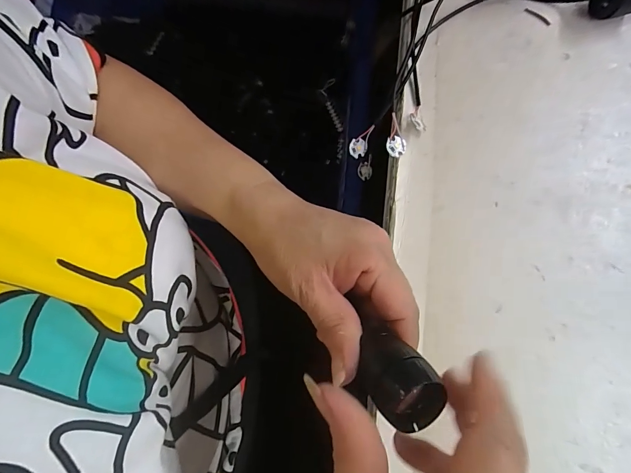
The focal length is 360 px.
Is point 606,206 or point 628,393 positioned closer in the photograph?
point 628,393

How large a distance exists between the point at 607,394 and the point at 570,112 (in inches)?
7.58

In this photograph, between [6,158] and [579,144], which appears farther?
[579,144]

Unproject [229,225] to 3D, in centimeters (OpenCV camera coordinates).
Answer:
(-5.1, -0.7, 21.1)

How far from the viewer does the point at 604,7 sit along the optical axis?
0.266m

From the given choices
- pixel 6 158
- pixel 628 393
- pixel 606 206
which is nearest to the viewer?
pixel 6 158

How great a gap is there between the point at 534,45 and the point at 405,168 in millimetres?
141

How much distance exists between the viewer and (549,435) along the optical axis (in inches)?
8.65

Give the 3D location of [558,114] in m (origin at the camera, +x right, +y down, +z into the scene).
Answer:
(0.177, -0.089, 0.262)

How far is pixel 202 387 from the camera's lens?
257 millimetres

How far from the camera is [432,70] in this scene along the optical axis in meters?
0.267

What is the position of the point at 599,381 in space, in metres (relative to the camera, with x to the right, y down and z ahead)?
(0.179, 0.091, 0.226)

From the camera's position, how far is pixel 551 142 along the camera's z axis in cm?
25.9

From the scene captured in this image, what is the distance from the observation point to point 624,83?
0.869 ft

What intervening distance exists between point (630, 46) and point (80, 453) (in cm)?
43.6

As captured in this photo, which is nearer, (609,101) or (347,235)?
(347,235)

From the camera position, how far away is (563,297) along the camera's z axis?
0.237 m

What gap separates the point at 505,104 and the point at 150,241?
0.258 m

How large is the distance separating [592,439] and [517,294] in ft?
0.311

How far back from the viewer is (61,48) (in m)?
0.226

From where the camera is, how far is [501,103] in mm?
262

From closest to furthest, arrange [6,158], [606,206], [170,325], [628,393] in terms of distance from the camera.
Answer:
[6,158] → [170,325] → [628,393] → [606,206]

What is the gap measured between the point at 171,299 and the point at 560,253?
9.89 inches
